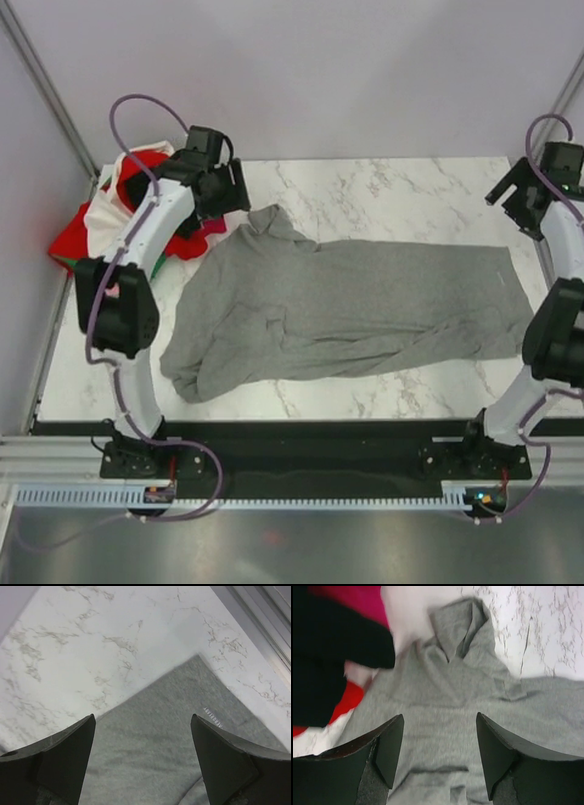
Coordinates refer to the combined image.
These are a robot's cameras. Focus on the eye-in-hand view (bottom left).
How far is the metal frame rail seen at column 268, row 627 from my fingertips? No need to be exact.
9 in.

